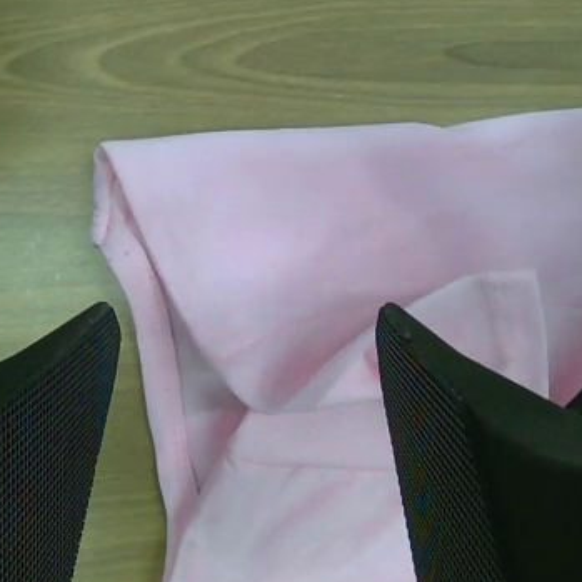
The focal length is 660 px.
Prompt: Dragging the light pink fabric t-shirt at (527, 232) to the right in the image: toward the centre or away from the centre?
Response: away from the centre

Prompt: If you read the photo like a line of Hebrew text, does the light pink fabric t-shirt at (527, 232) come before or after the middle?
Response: before

